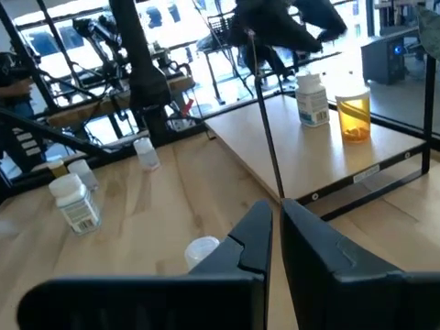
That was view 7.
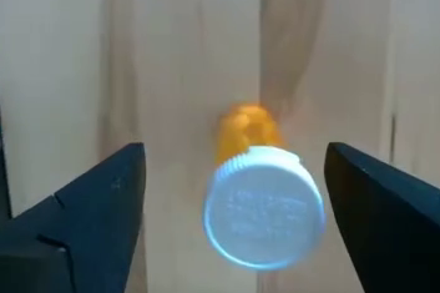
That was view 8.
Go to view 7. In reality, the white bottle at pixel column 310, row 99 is 4.3 centimeters wide.
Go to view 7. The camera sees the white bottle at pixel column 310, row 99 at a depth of 44.5 centimeters.
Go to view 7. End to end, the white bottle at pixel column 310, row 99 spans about 8.1 centimeters.
